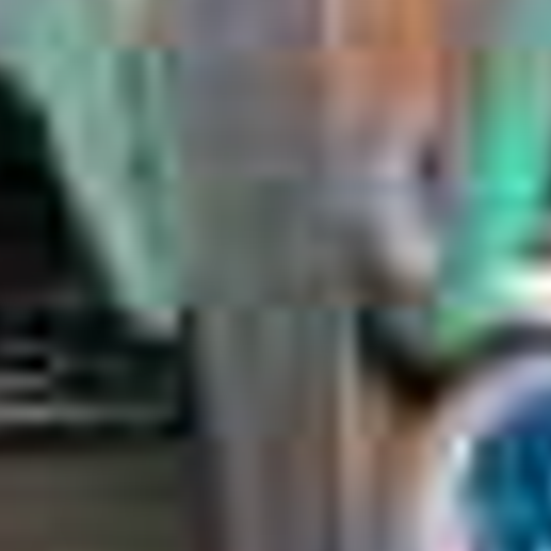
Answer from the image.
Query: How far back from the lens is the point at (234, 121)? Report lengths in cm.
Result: Maybe 114.6 cm.
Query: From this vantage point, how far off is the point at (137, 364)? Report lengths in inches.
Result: Estimated at 67.1 in.
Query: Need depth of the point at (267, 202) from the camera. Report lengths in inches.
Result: Its depth is about 47.0 in.
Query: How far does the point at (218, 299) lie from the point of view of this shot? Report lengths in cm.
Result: Its depth is about 126.7 cm.
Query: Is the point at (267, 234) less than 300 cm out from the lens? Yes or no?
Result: Yes.
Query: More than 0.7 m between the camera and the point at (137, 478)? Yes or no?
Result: Yes.
